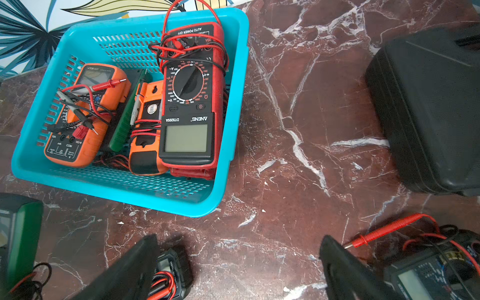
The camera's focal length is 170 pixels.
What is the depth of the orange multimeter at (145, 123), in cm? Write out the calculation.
Actual size: about 16.7 cm
Endpoints: (143, 82), (149, 175)
Size in pixels = sqrt((149 - 143)^2 + (175 - 82)^2) = 93 px
Depth = focal length * actual size / size in pixels = 170 * 16.7 / 93 = 30.5 cm
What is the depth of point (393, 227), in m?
0.216
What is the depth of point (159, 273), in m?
0.234
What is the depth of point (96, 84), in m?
0.295
